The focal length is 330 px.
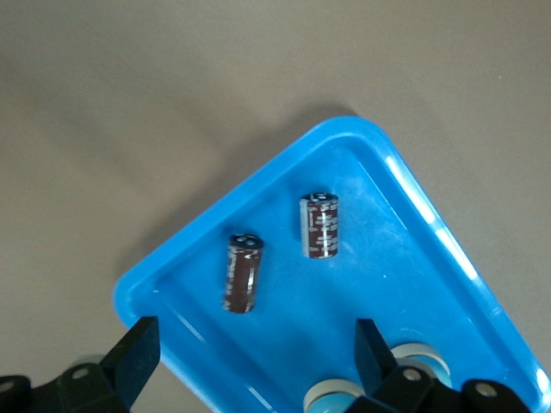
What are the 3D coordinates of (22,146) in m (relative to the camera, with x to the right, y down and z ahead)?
(-0.211, -0.052, 0.273)

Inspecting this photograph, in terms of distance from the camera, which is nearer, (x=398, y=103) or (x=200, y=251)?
(x=398, y=103)

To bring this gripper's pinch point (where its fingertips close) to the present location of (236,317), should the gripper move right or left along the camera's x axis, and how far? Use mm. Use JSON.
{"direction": "left", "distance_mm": 29}

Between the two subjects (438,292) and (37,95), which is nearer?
(37,95)

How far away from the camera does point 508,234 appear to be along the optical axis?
0.915 ft

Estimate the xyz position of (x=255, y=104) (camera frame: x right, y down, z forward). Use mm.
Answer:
(-18, -81, 256)

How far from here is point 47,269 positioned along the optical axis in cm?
30.7

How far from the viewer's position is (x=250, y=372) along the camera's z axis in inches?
12.88

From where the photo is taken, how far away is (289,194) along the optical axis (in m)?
0.27

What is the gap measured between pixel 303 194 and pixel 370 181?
55 millimetres

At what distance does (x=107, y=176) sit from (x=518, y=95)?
1.079ft

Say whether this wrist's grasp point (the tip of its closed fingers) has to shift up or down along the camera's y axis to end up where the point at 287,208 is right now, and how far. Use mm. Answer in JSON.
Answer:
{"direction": "up", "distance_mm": 64}

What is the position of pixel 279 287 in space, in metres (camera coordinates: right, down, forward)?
(0.001, 0.070, 0.299)

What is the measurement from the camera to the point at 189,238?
0.839 ft

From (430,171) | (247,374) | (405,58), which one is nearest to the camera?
(405,58)

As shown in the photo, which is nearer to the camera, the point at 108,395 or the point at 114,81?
the point at 108,395

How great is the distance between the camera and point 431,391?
3.88 inches

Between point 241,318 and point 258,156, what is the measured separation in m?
0.15

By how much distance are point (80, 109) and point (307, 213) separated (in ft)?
0.65

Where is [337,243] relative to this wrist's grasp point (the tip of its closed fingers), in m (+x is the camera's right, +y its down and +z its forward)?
(0.056, -0.036, 0.096)

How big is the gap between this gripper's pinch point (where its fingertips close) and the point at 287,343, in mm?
167

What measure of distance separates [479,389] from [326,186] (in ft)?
0.62

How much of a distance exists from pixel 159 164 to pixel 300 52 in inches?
5.53

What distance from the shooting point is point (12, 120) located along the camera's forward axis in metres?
0.27

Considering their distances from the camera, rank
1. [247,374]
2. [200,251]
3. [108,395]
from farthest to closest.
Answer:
1. [247,374]
2. [200,251]
3. [108,395]

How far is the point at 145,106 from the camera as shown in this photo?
25.9 cm

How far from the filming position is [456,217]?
27.6 cm
